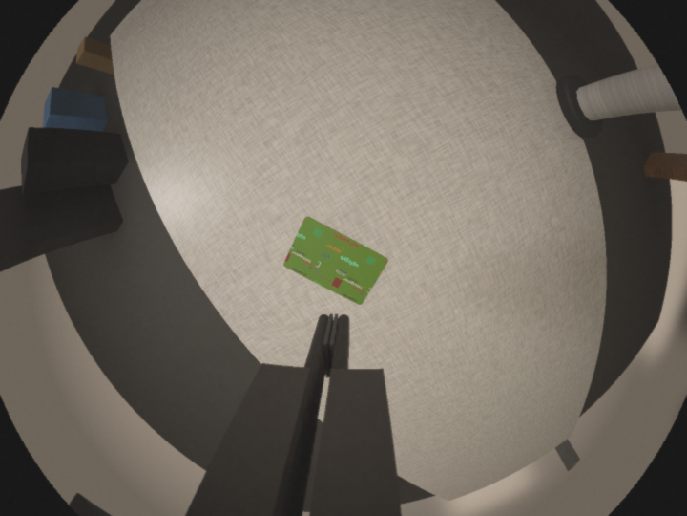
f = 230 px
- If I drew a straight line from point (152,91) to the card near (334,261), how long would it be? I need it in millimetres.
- ~329 millimetres
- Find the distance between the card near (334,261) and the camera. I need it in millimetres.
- ~212 millimetres
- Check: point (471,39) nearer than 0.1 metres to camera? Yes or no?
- no
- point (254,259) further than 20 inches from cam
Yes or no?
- no
